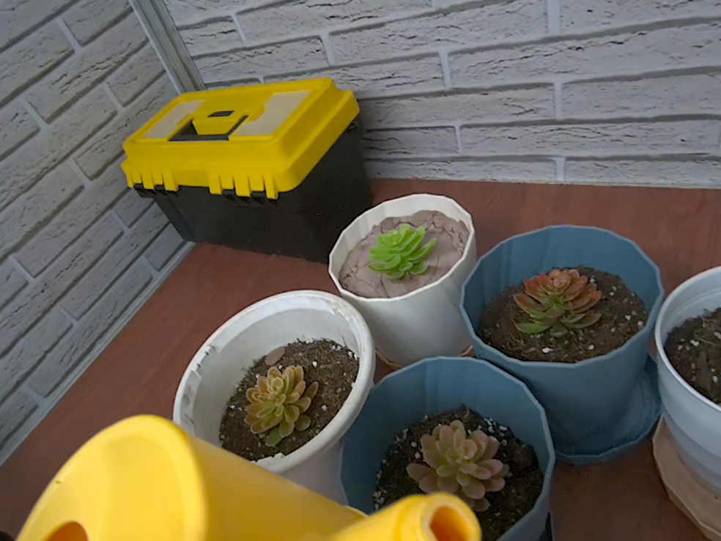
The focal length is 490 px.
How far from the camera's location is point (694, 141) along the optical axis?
601 mm

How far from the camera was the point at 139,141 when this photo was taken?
76.3cm

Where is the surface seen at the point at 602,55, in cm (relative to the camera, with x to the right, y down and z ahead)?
(27.1, -22.1, 58.8)

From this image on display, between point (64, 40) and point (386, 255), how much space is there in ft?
2.04

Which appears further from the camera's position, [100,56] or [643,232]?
[100,56]

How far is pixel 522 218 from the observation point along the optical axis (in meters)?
0.63

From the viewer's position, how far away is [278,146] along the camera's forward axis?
0.60 meters

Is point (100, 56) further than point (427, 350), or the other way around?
point (100, 56)

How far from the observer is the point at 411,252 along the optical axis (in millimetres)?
456

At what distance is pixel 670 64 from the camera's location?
0.57 metres

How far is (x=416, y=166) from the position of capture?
770mm

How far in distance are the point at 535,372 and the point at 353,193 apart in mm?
446

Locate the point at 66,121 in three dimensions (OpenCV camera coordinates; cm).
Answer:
(-44.5, -20.6, 76.6)

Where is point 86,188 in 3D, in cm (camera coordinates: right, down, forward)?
(-43.7, -11.7, 79.7)

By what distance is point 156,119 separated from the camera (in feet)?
2.66

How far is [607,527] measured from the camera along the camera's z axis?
35.4cm

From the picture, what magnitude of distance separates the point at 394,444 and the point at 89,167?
67.9 centimetres

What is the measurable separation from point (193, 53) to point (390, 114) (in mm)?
344

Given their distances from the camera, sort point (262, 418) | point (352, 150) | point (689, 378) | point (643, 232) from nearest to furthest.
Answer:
point (689, 378) → point (262, 418) → point (643, 232) → point (352, 150)

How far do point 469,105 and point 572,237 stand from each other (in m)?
0.32

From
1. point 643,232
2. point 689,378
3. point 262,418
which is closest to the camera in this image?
point 689,378

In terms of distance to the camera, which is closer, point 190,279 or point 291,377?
point 291,377

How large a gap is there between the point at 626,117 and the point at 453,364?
1.389ft
